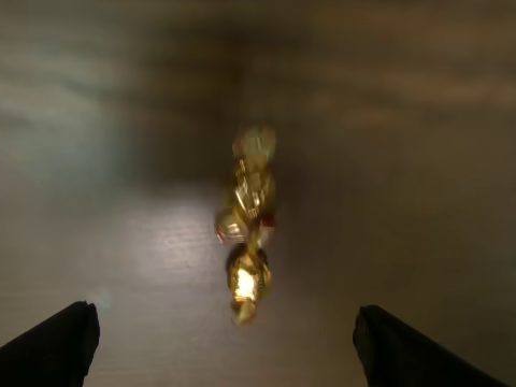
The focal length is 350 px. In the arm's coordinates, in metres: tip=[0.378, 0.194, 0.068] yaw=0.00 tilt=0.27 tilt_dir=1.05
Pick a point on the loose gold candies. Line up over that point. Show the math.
Loose gold candies: pixel (248, 232)
Where the gripper would land: (210, 214)
Gap right in the image ≈ 0.019 m
Gap up in the image ≈ -0.007 m
Image right, in the arm's axes = (cos(yaw), sin(yaw)) = (cos(0.00), sin(0.00)) = (1.000, 0.000)
Image up, in the arm's axes = (-sin(yaw), cos(yaw)) = (0.000, 1.000)
Move = gap right × image right + gap up × image up = 0.019 × (1.000, 0.000) + (-0.007) × (0.000, 1.000) = (0.019, -0.007) m
New position = tip + move = (0.378, 0.194) + (0.019, -0.007) = (0.397, 0.187) m
Distance to move = √(0.019² + (-0.007)²) = 0.02025 m
Lined up before moving (within 0.02 m)? 0.02025 ≥ 0.02, so no
